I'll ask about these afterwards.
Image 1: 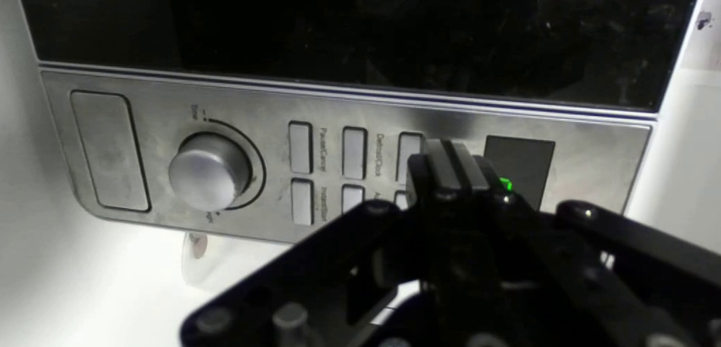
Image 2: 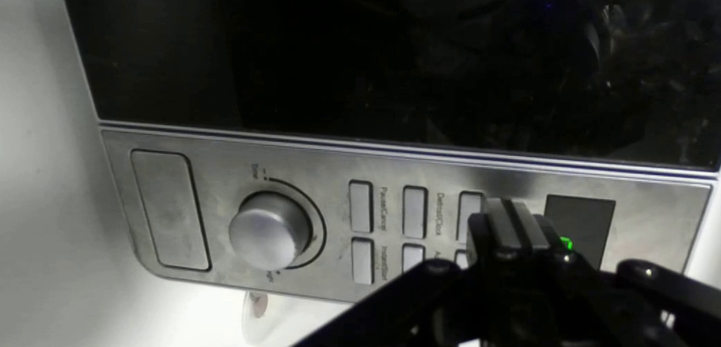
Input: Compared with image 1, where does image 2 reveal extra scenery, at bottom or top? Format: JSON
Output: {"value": "top"}
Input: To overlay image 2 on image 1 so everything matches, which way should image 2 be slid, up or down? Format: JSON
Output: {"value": "up"}
